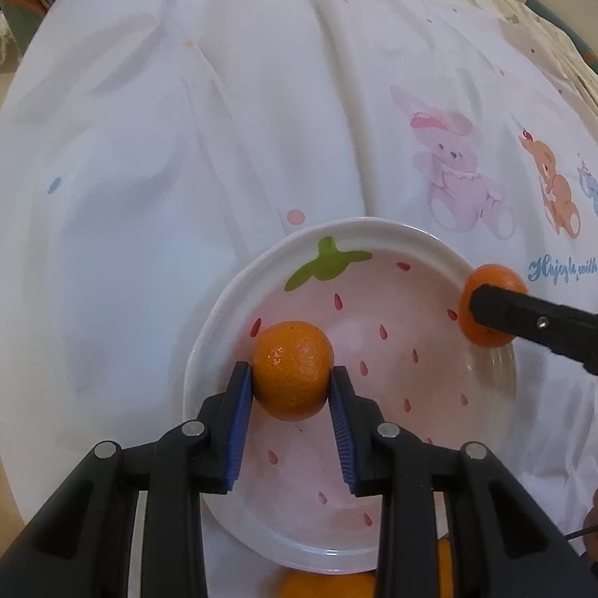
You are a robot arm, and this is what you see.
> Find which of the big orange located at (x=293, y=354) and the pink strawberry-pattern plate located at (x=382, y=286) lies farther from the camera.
pink strawberry-pattern plate
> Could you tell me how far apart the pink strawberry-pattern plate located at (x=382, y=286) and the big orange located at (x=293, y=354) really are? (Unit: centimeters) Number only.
7.9
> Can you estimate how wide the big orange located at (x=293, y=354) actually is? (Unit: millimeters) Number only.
31
